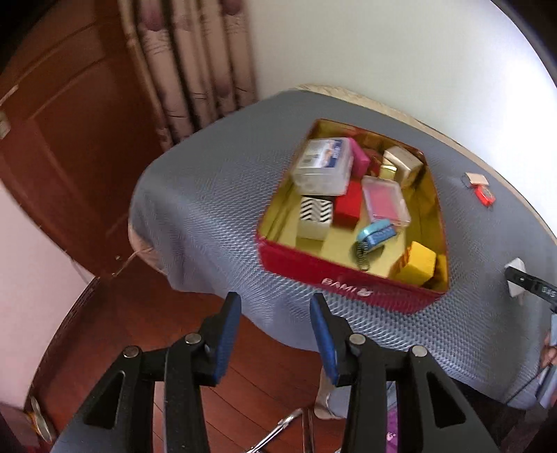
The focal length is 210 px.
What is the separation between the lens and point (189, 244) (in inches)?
13.34

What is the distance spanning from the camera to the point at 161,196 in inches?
11.82

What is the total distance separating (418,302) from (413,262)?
0.126 ft

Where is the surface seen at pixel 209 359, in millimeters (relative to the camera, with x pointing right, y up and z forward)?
(-25, -44, 68)

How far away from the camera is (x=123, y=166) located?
62.3cm

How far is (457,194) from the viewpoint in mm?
270

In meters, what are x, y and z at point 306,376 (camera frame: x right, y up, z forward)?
(0.099, -0.437, 0.593)

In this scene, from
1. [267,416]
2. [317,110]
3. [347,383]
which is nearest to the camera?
[347,383]

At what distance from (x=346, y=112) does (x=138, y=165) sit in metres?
0.744

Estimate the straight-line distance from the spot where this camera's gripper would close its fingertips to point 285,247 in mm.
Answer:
39

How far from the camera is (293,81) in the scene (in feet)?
1.967

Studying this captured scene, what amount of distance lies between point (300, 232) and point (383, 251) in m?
0.095

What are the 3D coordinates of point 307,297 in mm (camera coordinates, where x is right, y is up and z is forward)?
(30, -55, 202)

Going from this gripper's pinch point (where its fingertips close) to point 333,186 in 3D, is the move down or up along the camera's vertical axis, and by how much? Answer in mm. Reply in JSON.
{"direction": "up", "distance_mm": 92}

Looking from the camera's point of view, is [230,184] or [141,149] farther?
[141,149]

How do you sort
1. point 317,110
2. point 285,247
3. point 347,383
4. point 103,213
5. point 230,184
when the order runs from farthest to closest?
point 103,213
point 317,110
point 230,184
point 285,247
point 347,383

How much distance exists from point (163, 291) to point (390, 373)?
891mm

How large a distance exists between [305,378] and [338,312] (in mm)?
550

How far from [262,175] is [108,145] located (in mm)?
665

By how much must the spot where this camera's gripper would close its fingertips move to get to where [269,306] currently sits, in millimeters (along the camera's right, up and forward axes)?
(-8, -44, 122)

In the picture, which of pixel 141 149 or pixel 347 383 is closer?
pixel 347 383

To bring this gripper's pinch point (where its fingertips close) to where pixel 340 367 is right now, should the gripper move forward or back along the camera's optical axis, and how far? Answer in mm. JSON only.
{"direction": "back", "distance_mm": 66}

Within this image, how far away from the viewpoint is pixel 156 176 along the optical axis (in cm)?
31.1

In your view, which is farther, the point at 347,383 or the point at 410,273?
the point at 410,273

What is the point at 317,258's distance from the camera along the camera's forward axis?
150mm

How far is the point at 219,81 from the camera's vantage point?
0.591 m

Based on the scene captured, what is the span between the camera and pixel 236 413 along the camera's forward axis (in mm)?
528
